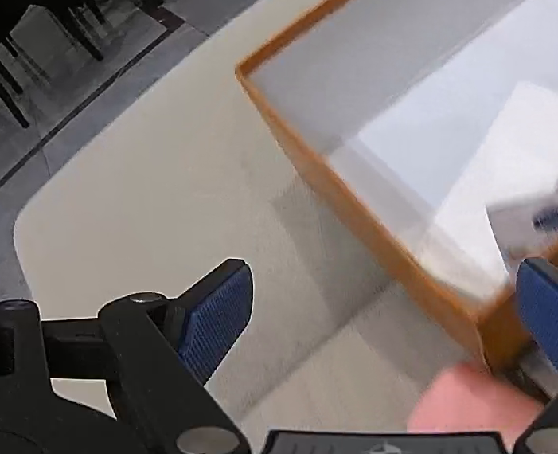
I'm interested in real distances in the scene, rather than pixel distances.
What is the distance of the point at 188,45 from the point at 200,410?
6.021 feet

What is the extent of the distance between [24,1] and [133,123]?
63.17 inches

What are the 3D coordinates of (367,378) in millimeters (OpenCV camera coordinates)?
(52, 96, 364)

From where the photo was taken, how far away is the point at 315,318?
0.41 meters

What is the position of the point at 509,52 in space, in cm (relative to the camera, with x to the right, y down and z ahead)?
(17.0, -12.8, 40.5)

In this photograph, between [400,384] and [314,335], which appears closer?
[400,384]

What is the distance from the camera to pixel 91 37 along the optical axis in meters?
2.29

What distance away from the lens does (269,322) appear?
41.2 cm

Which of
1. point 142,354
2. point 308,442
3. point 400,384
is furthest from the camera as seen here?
point 400,384

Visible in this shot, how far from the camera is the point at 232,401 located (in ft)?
1.36

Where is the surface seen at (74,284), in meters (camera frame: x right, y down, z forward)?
(-0.163, 0.050, 0.455)

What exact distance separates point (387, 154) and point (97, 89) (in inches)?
68.01

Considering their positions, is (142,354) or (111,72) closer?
(142,354)

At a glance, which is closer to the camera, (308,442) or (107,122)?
(308,442)

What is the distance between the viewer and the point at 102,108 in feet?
5.96

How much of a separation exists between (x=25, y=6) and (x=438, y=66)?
181.0cm

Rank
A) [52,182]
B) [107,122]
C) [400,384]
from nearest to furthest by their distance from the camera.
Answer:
[400,384] < [52,182] < [107,122]

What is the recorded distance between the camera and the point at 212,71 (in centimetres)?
52.3

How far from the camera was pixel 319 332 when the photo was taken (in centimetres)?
41.1

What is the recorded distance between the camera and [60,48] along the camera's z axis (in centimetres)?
243.5

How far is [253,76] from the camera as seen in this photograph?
352 millimetres

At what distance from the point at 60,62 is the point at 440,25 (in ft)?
7.32

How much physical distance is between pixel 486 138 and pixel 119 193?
0.960 ft
